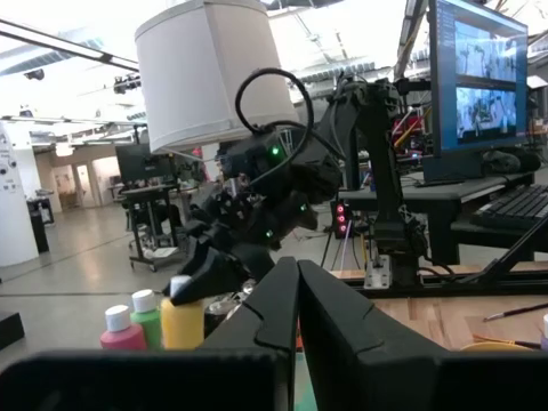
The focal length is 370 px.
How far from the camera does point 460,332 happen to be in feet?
1.510

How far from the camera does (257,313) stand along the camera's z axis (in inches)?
2.80

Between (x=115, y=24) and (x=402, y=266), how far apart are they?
404.7cm

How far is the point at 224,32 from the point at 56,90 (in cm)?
511.9

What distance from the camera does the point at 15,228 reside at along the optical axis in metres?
4.143

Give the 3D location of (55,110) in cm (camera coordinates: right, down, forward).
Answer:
(-280.0, -122.0, 461.9)

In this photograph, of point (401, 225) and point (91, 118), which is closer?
point (401, 225)

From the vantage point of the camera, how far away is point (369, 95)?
23.07 inches

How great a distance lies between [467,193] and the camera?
78.1 centimetres

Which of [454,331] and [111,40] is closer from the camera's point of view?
[454,331]

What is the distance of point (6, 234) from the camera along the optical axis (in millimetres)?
4093

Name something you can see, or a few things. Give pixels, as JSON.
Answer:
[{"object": "yellow bottle", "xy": [183, 317]}]

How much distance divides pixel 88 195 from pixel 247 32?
5.304 m

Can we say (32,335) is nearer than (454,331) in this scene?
No

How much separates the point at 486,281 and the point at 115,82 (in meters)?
5.045

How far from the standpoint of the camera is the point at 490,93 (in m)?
0.909

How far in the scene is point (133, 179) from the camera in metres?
3.557

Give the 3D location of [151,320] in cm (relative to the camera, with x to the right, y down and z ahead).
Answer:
(-14.2, 13.3, 42.0)
